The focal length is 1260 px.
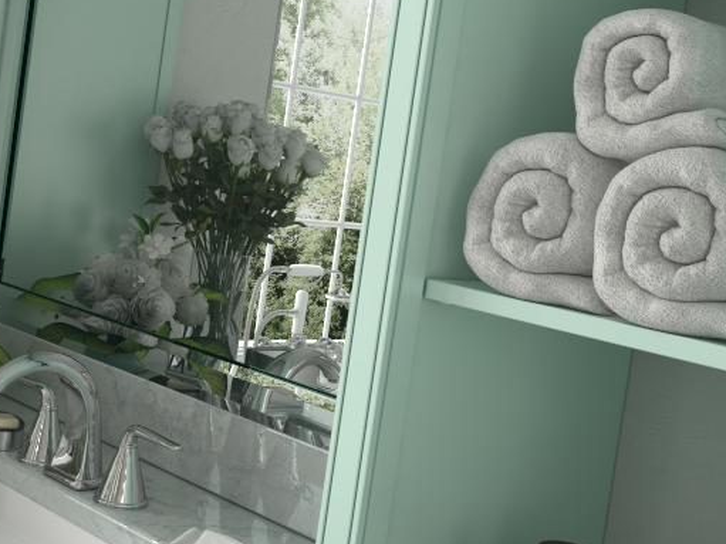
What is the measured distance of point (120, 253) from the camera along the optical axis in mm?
2200

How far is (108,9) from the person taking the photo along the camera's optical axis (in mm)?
2251

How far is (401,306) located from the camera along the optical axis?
3.93ft

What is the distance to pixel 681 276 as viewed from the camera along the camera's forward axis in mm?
1034

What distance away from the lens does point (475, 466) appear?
133cm

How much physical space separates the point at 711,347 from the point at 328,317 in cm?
89

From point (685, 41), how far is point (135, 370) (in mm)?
1312

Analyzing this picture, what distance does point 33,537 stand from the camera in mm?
1939

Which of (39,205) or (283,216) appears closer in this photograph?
(283,216)

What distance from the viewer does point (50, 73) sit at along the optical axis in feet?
7.79

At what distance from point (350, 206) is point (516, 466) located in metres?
0.57

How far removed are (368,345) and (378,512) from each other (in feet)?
0.52

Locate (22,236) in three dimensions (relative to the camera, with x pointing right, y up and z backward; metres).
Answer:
(-0.67, 0.07, -2.42)

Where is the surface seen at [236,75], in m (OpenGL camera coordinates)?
(-0.20, 0.32, -2.00)

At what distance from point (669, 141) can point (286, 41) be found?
0.97 m

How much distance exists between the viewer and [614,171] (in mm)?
1128

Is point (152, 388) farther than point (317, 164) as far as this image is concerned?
Yes

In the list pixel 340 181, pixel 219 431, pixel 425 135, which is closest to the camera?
pixel 425 135

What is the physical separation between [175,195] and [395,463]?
99cm

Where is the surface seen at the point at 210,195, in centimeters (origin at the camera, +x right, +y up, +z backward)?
(-25, 12, -204)

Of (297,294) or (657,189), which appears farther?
(297,294)

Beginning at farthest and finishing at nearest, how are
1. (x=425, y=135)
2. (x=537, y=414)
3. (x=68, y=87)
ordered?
(x=68, y=87) > (x=537, y=414) > (x=425, y=135)

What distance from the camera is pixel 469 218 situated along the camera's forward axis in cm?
118
